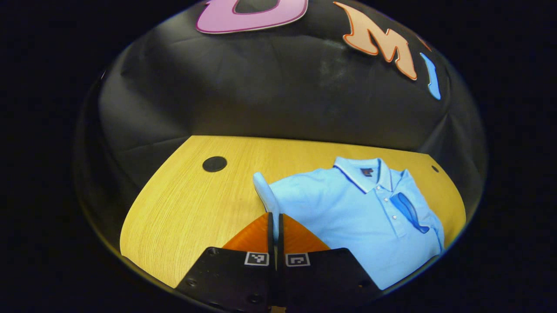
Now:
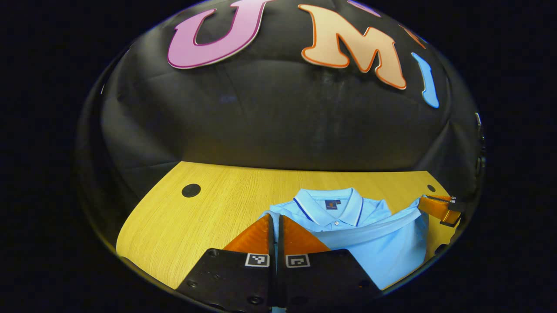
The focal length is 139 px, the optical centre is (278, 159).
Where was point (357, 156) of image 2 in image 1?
[376, 134]
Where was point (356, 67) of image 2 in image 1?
[382, 57]
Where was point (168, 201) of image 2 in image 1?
[185, 179]
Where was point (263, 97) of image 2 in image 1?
[301, 67]
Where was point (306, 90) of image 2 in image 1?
[341, 68]
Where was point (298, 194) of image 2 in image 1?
[337, 161]
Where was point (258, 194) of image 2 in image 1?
[297, 164]
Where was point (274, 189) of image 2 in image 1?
[311, 159]
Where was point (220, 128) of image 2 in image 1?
[250, 95]
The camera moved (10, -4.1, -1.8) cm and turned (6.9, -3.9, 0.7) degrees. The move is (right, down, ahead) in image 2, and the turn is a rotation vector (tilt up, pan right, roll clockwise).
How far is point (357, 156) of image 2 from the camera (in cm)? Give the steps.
Same point in image 1: (376, 134)
Lens distortion: too large to triangulate
Estimated depth ≈ 35.1 cm
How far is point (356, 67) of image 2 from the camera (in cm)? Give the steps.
Same point in image 1: (382, 57)
Lens distortion: too large to triangulate
Estimated depth ≈ 22.4 cm
